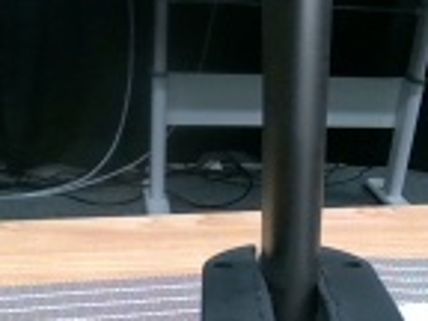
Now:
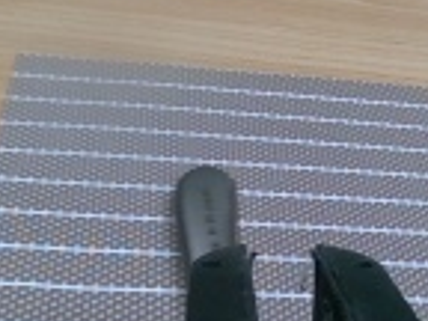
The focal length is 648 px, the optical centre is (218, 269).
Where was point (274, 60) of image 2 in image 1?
[149, 268]
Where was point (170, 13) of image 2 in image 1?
[80, 249]
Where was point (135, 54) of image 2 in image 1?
[60, 277]
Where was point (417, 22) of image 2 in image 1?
[240, 232]
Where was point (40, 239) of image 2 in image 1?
out of view
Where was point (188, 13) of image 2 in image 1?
[92, 248]
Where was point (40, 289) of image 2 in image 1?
out of view
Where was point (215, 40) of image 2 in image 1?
[110, 261]
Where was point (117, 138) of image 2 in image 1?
out of view
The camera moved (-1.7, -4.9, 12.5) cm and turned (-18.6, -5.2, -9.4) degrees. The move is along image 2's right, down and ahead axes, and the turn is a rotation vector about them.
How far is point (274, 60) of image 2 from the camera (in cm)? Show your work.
In image 1: (149, 268)
Lens distortion: small
With the camera's turn undone = (149, 268) rotated by (18.6, 5.2, 9.4) degrees = (225, 44)
Parallax in x = 225 - 274 = -49 px
Pixels from centre = 225 - 218 = 7 px
Depth = (focal length * move right - pixels from centre * move ahead) / parallax = (648 * (-1.7) - 7 * 12.5) / (-49) = (-1101.6 - 87.5) / (-49) = -1189.1 / (-49) = 24.3 cm
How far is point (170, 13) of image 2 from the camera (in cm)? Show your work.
In image 1: (80, 249)
Lens distortion: small
With the camera's turn undone = (80, 249) rotated by (18.6, 5.2, 9.4) degrees = (157, 12)
Parallax in x = 157 - 170 = -13 px
Pixels from centre = 157 - 218 = -61 px
Depth = (focal length * move right - pixels from centre * move ahead) / parallax = (648 * (-1.7) - (-61) * 12.5) / (-13) = (-1101.6 - (-762.5)) / (-13) = -339.1 / (-13) = 26.1 cm
